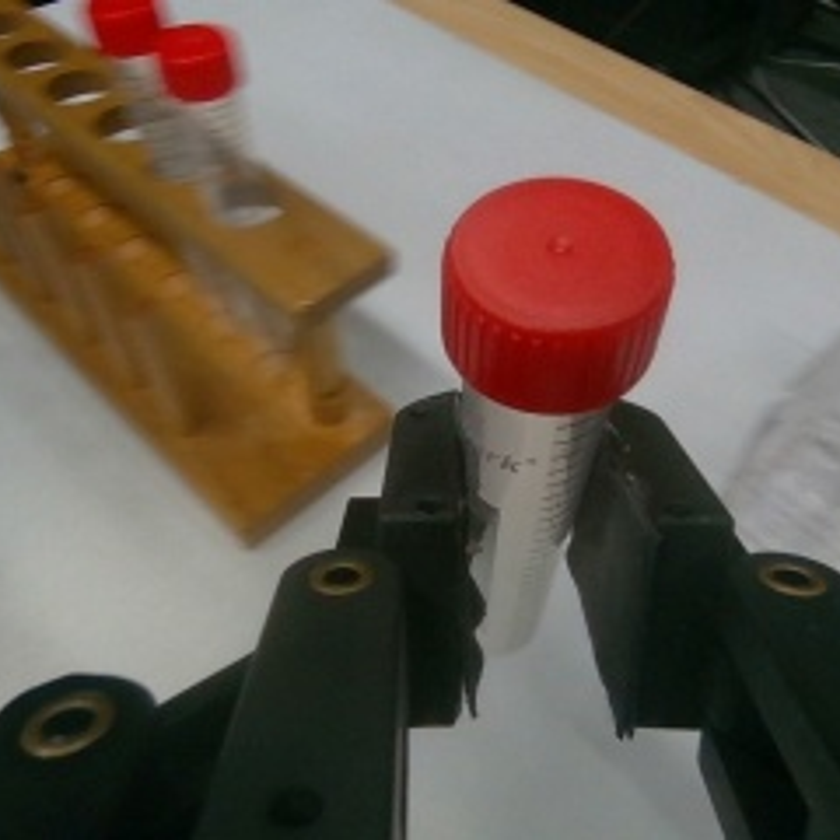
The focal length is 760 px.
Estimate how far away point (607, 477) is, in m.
0.085
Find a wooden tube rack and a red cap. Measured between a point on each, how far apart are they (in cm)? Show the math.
Wooden tube rack: at (187, 306), depth ≈ 29.3 cm
Red cap: at (558, 260), depth ≈ 6.6 cm
Gap in the image plane ≈ 11.4 cm
Depth gap = 29.3 - 6.6 = 22.7 cm
Distance = √(gap in the image plane² + depth gap²) = √(11.4² + 22.7²) = 25.4 cm
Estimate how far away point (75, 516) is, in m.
0.253
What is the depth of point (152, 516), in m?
0.254
